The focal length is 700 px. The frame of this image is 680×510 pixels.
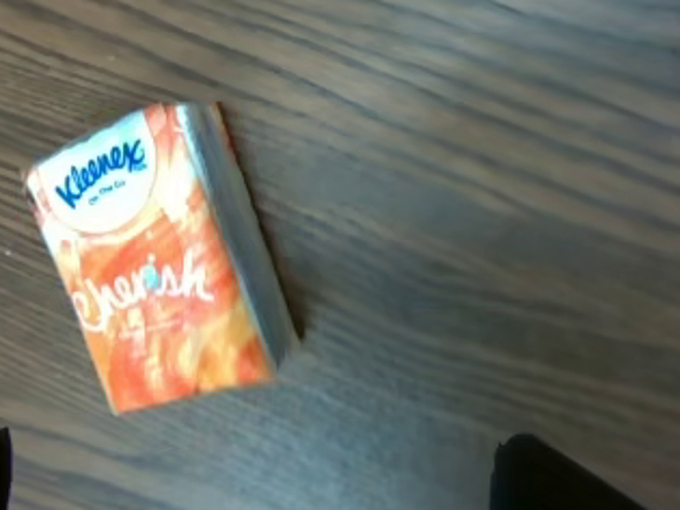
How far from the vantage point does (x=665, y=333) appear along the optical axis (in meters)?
0.182

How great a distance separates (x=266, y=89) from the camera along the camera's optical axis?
0.615 ft

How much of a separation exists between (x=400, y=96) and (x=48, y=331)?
132 mm

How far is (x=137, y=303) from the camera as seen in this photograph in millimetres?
176

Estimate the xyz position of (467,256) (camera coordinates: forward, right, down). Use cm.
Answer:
(18.7, 3.2, 0.0)

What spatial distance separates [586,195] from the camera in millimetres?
179

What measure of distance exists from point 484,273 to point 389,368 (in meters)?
0.037

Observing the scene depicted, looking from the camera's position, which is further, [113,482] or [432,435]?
[113,482]

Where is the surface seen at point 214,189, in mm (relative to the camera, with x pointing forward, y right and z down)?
(171, -31, -16)

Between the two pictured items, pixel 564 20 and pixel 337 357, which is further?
pixel 337 357

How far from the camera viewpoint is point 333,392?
0.663 feet

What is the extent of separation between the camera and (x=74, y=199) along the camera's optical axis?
6.89 inches

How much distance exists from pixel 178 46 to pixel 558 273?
0.117 m

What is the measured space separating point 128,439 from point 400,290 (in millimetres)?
100

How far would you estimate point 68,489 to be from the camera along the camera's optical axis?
8.95 inches

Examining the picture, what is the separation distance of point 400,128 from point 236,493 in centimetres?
12.0

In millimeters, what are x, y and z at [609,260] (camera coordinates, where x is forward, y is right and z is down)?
(181, 65, 1)

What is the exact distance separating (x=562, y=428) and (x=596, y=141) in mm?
74

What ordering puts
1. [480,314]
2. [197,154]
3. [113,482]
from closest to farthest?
1. [197,154]
2. [480,314]
3. [113,482]

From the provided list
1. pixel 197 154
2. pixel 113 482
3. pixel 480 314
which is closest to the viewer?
pixel 197 154

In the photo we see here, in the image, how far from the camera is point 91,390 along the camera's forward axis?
21.8cm

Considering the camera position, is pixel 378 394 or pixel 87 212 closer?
pixel 87 212

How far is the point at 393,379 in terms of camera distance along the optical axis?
7.79 inches
